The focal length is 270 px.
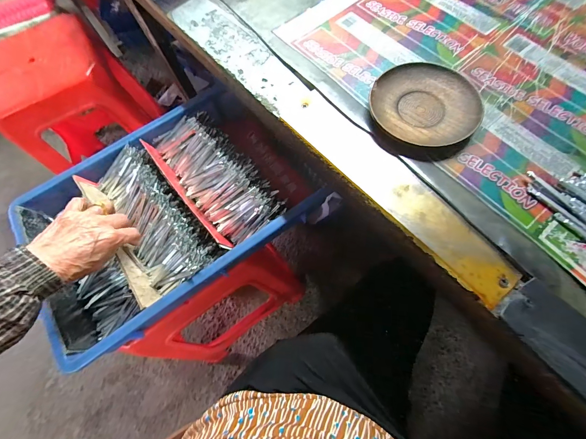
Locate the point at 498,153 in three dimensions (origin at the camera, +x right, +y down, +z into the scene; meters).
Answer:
(0.214, -0.069, 0.286)

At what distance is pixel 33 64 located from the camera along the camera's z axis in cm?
65.9

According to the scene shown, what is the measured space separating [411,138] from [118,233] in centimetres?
36.2

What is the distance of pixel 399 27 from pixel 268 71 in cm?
18.5

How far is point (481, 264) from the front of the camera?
0.247 meters

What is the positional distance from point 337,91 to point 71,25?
2.553 feet

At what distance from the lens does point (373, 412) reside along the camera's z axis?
0.328 m

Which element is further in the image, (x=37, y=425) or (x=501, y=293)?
(x=37, y=425)

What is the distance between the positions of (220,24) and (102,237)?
33.8 cm

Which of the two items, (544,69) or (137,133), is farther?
(137,133)

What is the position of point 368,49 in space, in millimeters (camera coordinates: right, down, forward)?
(98, -220, 354)

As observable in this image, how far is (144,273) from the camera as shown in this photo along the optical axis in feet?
1.300

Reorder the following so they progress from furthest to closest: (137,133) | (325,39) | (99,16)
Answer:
(99,16) → (137,133) → (325,39)

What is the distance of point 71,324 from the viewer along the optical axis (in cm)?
39.7

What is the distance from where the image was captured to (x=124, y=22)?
132.4 centimetres

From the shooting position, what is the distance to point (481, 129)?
300 millimetres

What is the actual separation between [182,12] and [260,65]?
0.174m

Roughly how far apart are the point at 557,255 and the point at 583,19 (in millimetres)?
325

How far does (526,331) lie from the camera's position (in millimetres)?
215

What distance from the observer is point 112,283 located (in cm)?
40.2

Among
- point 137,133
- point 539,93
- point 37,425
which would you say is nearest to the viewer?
point 539,93

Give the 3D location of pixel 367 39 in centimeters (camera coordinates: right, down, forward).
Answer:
(9.8, -23.8, 36.2)

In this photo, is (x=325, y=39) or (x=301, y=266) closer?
(x=325, y=39)
